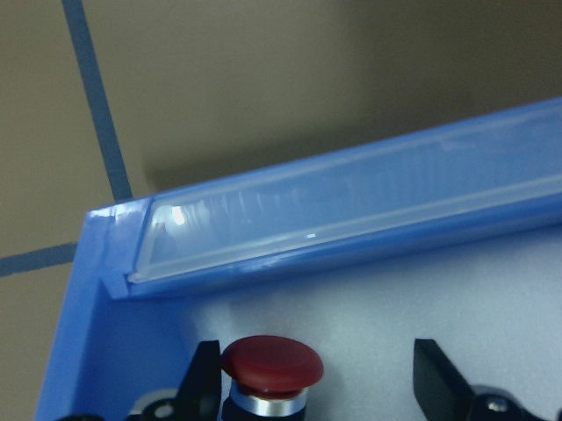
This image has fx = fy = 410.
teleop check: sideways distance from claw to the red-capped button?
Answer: 16 mm left
